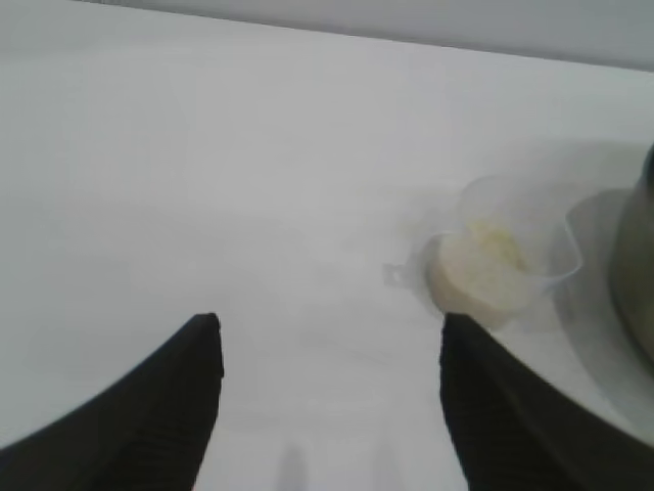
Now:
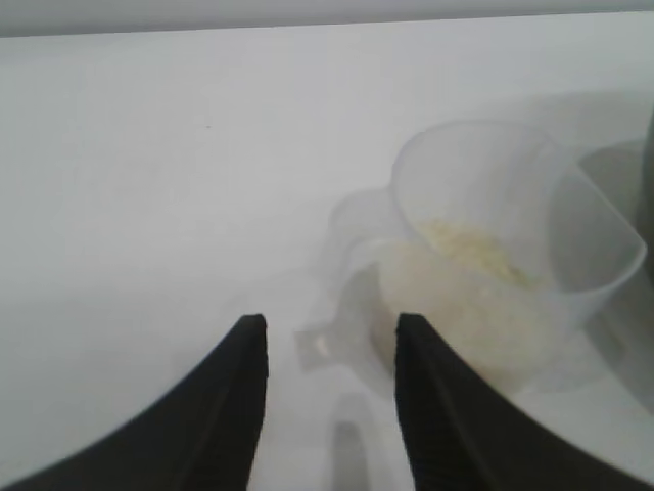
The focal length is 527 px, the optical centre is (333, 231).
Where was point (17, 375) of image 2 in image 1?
[234, 257]
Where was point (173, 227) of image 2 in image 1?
[316, 188]
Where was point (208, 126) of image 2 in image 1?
[341, 119]
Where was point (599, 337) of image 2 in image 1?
[562, 308]
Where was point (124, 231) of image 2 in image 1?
[287, 185]
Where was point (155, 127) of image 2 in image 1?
[307, 114]
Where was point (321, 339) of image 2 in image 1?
[397, 273]
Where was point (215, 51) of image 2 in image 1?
[349, 58]
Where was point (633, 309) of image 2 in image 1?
[589, 297]
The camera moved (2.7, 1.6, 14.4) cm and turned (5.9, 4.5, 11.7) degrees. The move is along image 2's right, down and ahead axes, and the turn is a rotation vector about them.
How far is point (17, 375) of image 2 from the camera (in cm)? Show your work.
In image 1: (234, 257)
Lens distortion: small
Corrected for the turn = (234, 257) rotated by (-5.9, -4.5, -11.7) degrees = (202, 337)
Disparity in x = 202 − 17 = 185 px
Pixels from centre = 202 − 333 = -131 px
Depth = (focal length × move right − pixels from centre × move ahead) / disparity = (527 × 2.7 − (-131) × 14.4) / 185 = (1422.9 − (-1886.4)) / 185 = 3309.3 / 185 = 17.9 cm
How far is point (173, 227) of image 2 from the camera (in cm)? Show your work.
In image 1: (316, 188)
Lens distortion: small
Corrected for the turn = (316, 188) rotated by (-5.9, -4.5, -11.7) degrees = (272, 251)
Disparity in x = 272 − 173 = 99 px
Pixels from centre = 272 − 333 = -61 px
Depth = (focal length × move right − pixels from centre × move ahead) / disparity = (527 × 2.7 − (-61) × 14.4) / 99 = (1422.9 − (-878.4)) / 99 = 2301.3 / 99 = 23.2 cm
